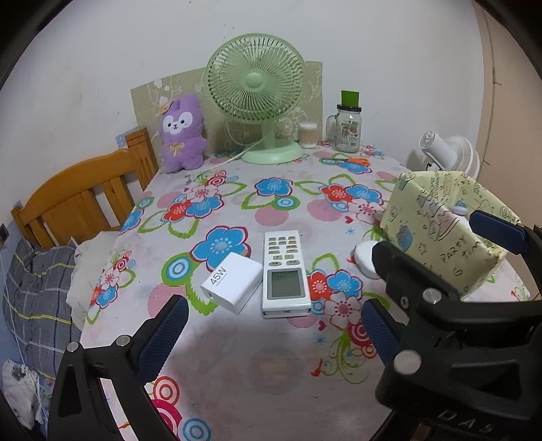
Input: Say whether the spot at pixel (x=431, y=235) is located less than 330 mm from the camera that shot this.
Output: Yep.
Input: nearer the camera? the spot at pixel (x=369, y=148) or the spot at pixel (x=141, y=81)
Output: The spot at pixel (x=141, y=81).
Input: Along the viewing direction, how far away is the spot at pixel (x=209, y=337)?
Output: 184 mm.
